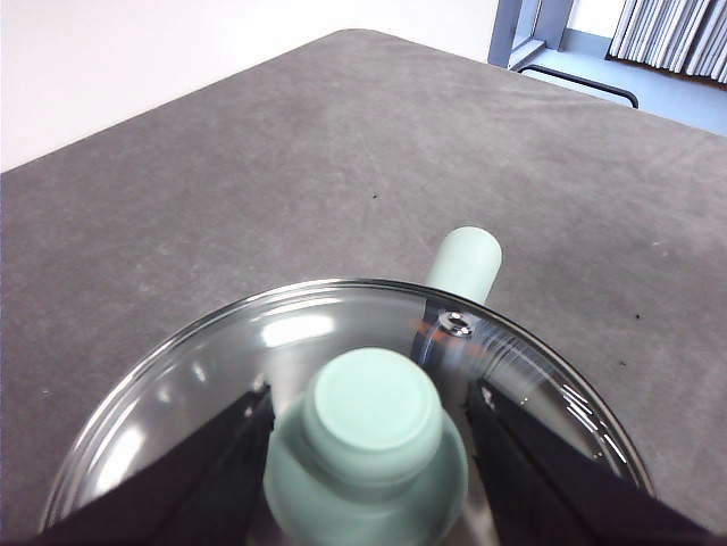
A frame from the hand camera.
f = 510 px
Input: On which side, left or right, of the fingers is the lid at (274, 336)?
Output: Left
Input: Advance the TCP 0.8 inches along its approach direction: would it remain short of the lid at (274, 336)? Yes or no?
Output: Yes
